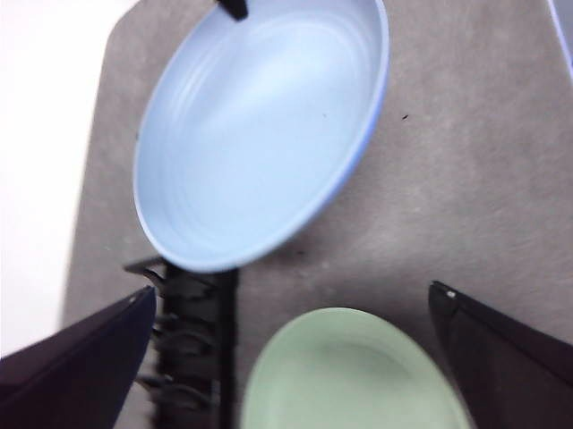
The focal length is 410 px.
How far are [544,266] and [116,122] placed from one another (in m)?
0.725

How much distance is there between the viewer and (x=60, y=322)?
696 millimetres

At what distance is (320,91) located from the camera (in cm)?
26.8

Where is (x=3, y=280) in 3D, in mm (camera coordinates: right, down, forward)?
(-462, 104, 649)

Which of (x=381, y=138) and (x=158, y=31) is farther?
(x=158, y=31)

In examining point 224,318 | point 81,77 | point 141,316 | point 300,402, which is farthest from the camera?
point 81,77

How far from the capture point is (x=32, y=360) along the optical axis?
8.5 centimetres

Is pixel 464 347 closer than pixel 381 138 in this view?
Yes

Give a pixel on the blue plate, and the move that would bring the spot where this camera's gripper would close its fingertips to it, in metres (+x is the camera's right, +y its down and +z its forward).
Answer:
(260, 134), offset (-0.023, -0.084, 0.155)

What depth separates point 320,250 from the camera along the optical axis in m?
0.392

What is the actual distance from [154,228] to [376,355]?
0.198m

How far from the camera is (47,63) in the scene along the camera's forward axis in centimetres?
79.3

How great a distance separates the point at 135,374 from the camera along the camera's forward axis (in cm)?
11.7

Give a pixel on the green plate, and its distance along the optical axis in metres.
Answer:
[354,371], 0.334 metres

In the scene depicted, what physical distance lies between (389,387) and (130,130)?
609 millimetres

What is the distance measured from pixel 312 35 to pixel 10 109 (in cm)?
67.7

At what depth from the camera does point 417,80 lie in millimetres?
376

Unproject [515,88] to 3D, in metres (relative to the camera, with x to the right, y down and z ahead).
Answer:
(0.173, -0.099, 0.318)

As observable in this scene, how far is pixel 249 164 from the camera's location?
0.284m
